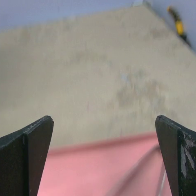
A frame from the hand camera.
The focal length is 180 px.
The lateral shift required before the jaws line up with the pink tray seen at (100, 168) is 0.004m left.
